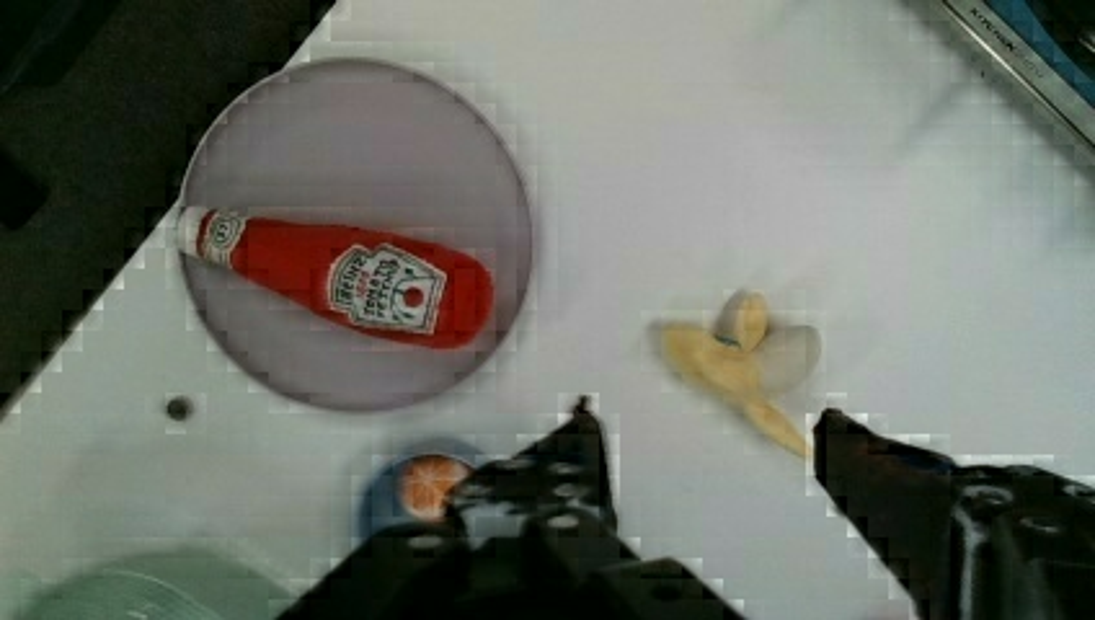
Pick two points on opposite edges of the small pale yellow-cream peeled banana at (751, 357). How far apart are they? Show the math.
Physical span ≈ 6.8 cm
Edge pixels: (722, 400), (775, 324)
Span in pixels = √((775 - 722)² + (400 - 324)²) = 93 px
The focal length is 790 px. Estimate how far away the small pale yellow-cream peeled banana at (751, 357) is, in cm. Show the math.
Depth = focal length · physical span / span in pixels = 790 · 6.8 / 93 = 57.8 cm
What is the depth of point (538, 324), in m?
0.578
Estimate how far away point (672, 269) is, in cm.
58.2
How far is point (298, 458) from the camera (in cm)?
57.1
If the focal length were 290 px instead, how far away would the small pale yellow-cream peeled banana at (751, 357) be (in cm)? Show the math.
Depth = focal length · physical span / span in pixels = 290 · 6.8 / 93 = 21.2 cm
